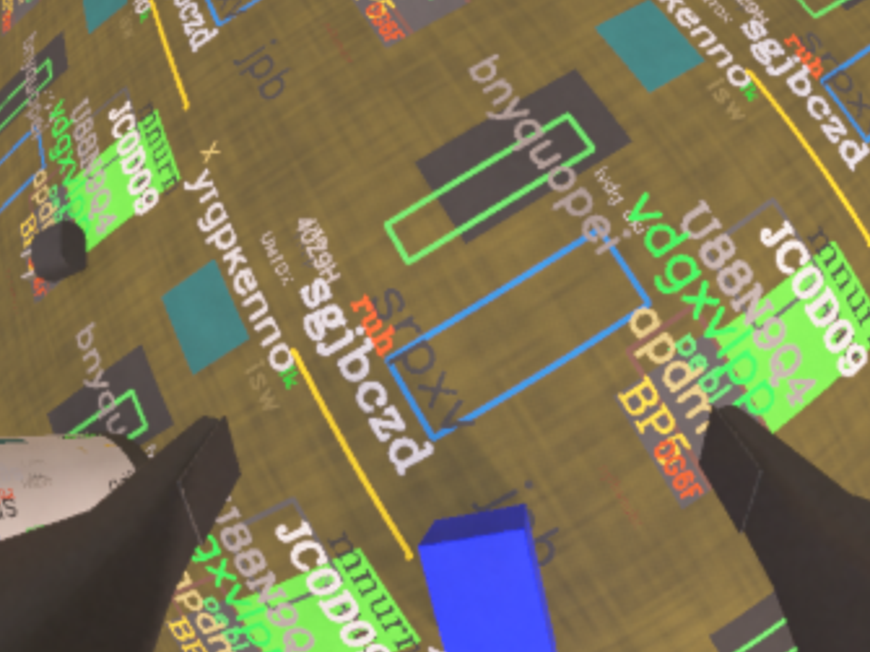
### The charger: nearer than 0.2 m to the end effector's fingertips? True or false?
false

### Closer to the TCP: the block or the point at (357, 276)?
block

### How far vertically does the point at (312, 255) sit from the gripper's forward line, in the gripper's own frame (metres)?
up by 0.009

